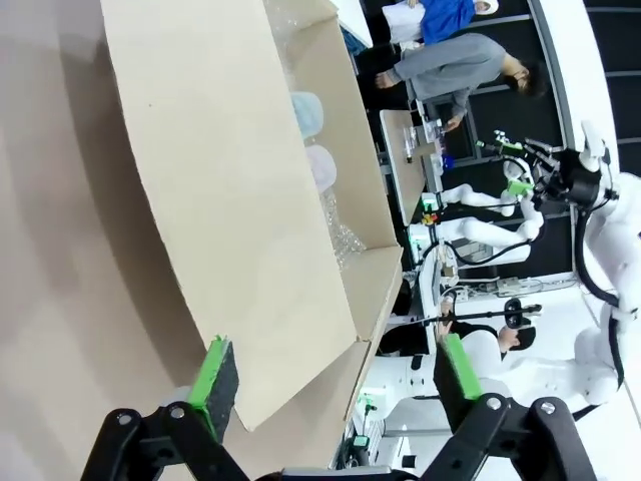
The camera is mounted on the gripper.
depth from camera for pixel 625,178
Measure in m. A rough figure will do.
0.46 metres.
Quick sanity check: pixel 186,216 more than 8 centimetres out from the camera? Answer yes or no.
Yes.
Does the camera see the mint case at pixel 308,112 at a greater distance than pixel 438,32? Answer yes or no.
No.
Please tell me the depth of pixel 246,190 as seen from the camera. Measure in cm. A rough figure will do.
23 centimetres.
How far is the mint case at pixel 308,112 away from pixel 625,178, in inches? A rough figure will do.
22 inches.
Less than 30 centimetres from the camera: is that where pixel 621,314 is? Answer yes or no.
No.
